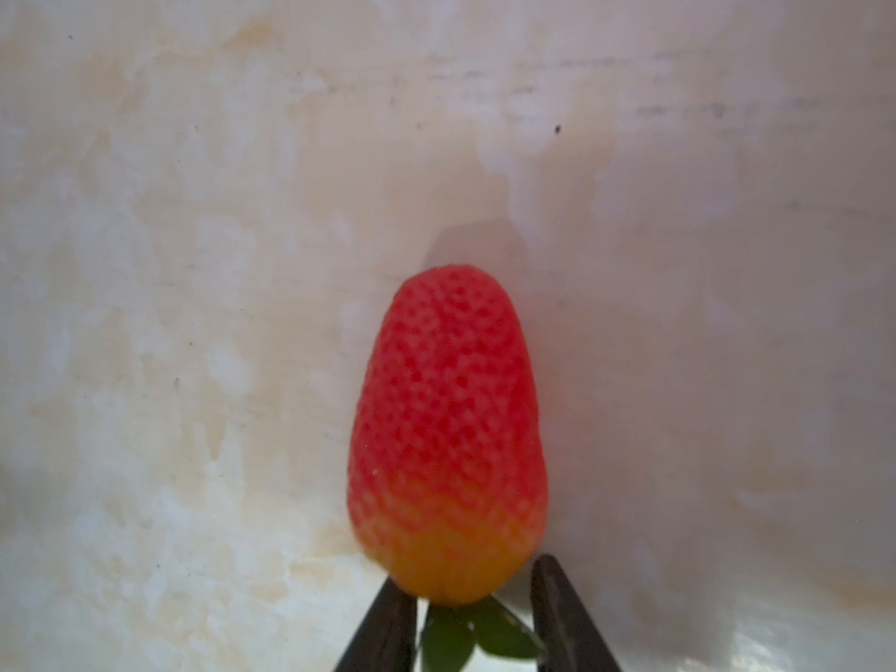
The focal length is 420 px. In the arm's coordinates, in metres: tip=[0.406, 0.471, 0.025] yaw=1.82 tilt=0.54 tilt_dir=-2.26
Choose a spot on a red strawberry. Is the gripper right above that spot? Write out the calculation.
Red strawberry: at (446, 512)
Spot straight below the gripper: (477, 587)
Offset right in the picture ≈ 0.002 m
Offset up in the picture ≈ 0.025 m
Picture right, in the arm's axes = (cos(yaw), sin(yaw)) = (cos(1.82), sin(1.82)) = (-0.247, 0.969)
Picture up, in the arm's axes = (-sin(yaw), cos(yaw)) = (-0.969, -0.247)
Move = offset right * picture right + offset up * picture up = 0.002 * (-0.247, 0.969) + 0.025 * (-0.969, -0.247) = (-0.025, -0.004) m
Target = tip + move = (0.406, 0.471) + (-0.025, -0.004) = (0.381, 0.467) m
Distance to move = sqrt((-0.025)^2 + (-0.004)^2) = 0.025 m
Lined up (within 0.02 m)? 0.025 >= 0.02, so no
